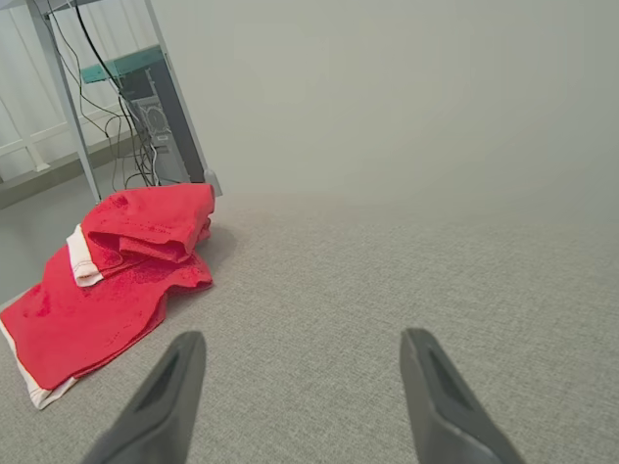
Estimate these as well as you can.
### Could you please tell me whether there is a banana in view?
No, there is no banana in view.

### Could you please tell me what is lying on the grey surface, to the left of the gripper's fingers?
A red cloth with white edging

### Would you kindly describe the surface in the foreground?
A plain grey, speckled surface

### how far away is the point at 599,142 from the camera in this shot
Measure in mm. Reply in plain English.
Looking through the camera, the point at 599,142 is about 582mm away.

